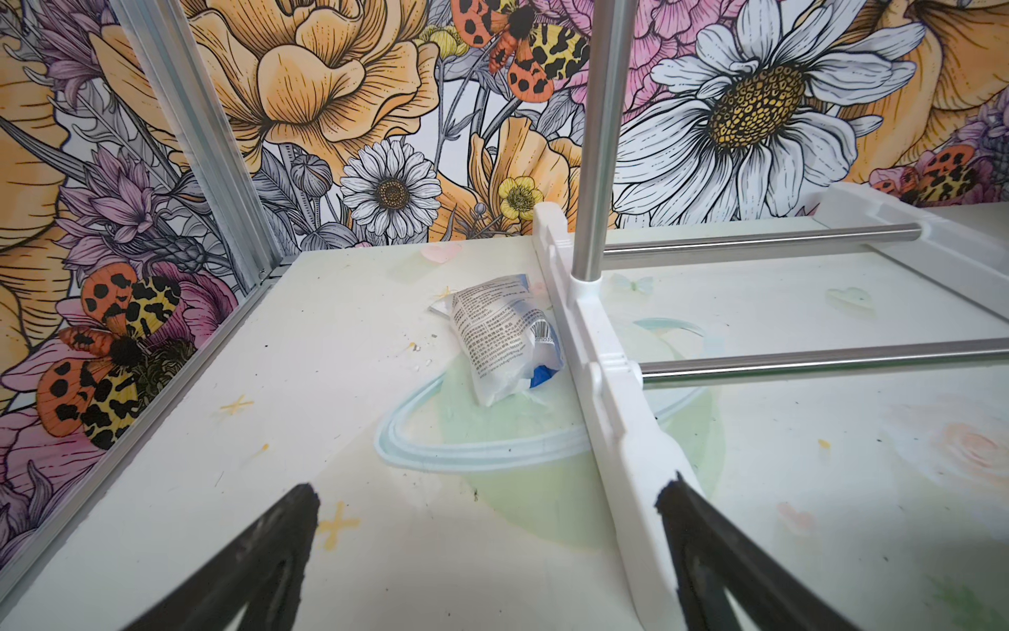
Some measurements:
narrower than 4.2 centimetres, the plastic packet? No
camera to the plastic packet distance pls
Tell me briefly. The camera sees the plastic packet at a depth of 26.8 centimetres.
